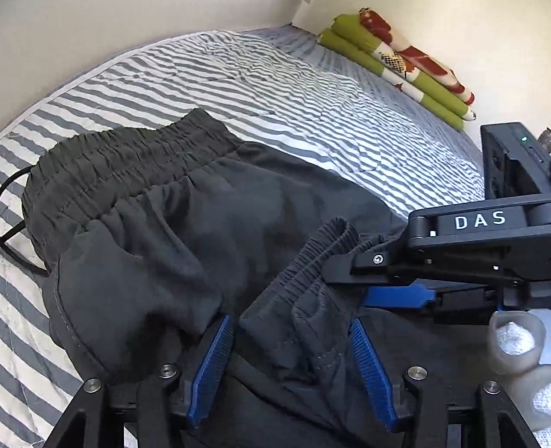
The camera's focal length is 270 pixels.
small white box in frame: NO
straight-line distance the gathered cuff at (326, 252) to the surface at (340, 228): 2.0 centimetres
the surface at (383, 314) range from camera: 13.4 centimetres
